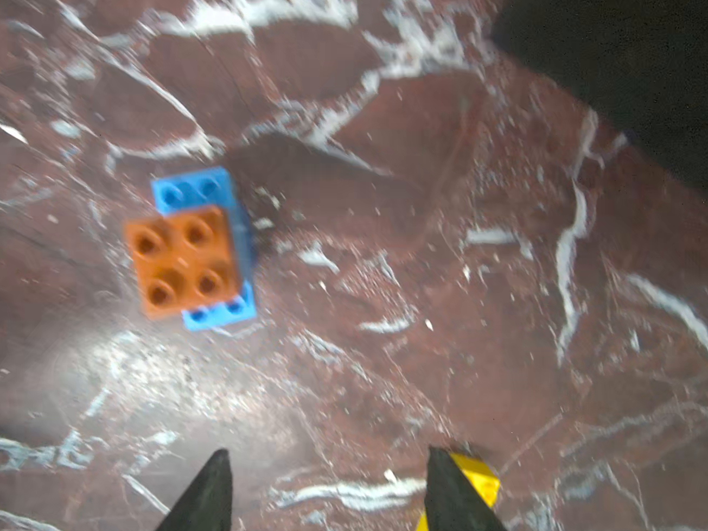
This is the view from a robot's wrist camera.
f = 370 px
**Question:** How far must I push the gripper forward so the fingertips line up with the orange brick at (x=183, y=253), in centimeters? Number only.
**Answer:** 4.9

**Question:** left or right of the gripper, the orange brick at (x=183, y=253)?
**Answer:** left

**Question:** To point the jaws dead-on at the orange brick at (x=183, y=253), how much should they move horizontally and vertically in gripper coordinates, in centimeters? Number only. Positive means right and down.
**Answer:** -5.0, -3.4

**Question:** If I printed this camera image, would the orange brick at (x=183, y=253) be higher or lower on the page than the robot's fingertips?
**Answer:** higher

